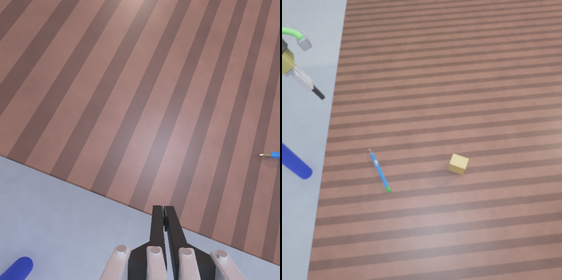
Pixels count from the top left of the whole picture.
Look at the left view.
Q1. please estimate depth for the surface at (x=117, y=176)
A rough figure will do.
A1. 21 cm

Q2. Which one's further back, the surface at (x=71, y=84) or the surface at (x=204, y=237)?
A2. The surface at (x=204, y=237)

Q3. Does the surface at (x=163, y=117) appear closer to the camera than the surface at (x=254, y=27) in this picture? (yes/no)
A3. Yes

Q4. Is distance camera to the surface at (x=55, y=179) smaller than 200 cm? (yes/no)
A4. Yes

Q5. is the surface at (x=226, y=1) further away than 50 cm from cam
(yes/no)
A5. No

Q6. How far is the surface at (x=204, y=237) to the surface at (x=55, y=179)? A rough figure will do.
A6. 95 cm

